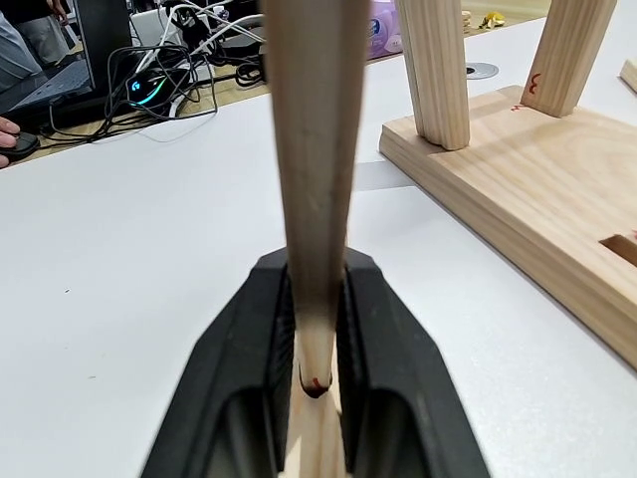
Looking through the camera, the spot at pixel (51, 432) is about 0.124 m away.
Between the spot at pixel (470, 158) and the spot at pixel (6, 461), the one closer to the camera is the spot at pixel (6, 461).
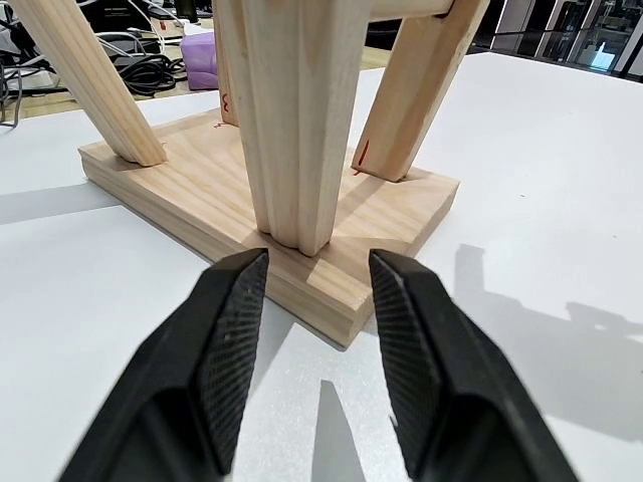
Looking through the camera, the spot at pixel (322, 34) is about 0.085 m away.
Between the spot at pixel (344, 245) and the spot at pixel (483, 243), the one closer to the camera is the spot at pixel (344, 245).
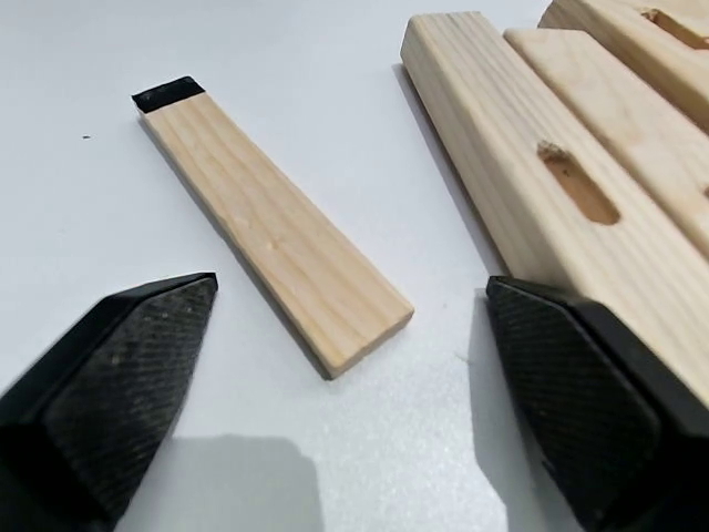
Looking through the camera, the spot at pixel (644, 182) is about 0.097 m away.
